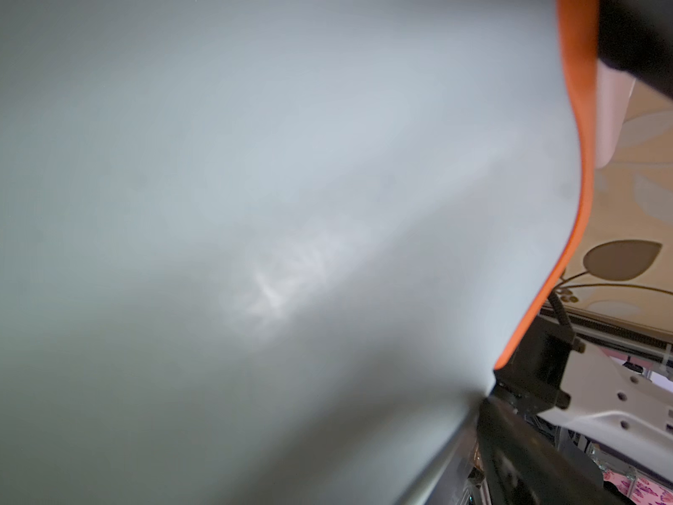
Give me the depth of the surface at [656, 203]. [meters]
Roughly 0.378m.
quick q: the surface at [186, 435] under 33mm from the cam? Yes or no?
No.
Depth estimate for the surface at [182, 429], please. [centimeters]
Roughly 7.9cm.
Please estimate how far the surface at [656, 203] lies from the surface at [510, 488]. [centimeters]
Roughly 50.4cm.
